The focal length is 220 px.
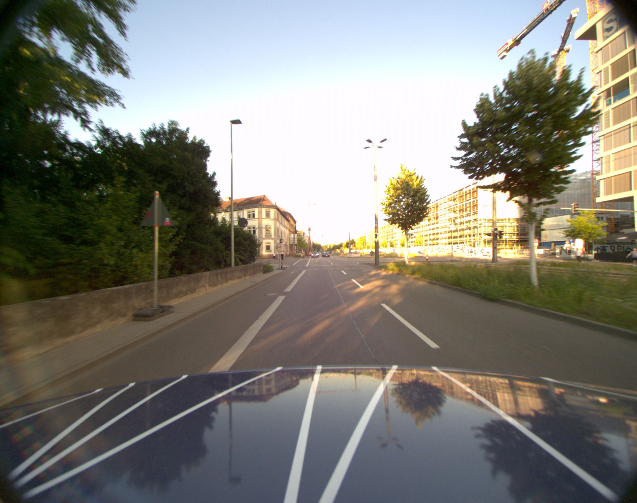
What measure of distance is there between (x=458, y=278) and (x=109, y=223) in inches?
446

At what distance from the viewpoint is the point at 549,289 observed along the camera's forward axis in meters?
6.32

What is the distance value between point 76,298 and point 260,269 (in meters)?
10.3

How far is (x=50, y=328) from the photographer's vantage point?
11.6 ft

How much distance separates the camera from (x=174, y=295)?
6548mm

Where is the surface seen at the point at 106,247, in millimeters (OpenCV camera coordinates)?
(-5314, -172, 5567)

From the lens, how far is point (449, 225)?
78523mm

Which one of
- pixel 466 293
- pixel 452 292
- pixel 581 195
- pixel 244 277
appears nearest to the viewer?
pixel 466 293

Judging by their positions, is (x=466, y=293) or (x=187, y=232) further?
(x=187, y=232)

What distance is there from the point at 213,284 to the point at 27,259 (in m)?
4.79

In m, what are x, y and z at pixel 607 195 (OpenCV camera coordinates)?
(40.29, -8.25, 31.34)

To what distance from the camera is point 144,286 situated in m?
5.88

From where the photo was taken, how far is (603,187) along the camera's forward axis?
31.7 m

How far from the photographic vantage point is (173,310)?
254 inches

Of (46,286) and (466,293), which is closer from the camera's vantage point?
(46,286)

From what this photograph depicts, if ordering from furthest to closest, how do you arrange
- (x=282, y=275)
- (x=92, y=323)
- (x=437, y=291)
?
1. (x=282, y=275)
2. (x=437, y=291)
3. (x=92, y=323)

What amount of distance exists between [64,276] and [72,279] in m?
0.33

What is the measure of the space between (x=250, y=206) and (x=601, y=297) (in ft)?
174

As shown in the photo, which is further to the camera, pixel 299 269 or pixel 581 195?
pixel 581 195

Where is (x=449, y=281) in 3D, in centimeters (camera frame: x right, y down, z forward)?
(492, 106, 848)

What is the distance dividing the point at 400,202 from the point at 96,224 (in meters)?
17.3

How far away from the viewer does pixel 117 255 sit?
223 inches

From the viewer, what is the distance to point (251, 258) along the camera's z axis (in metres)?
16.8
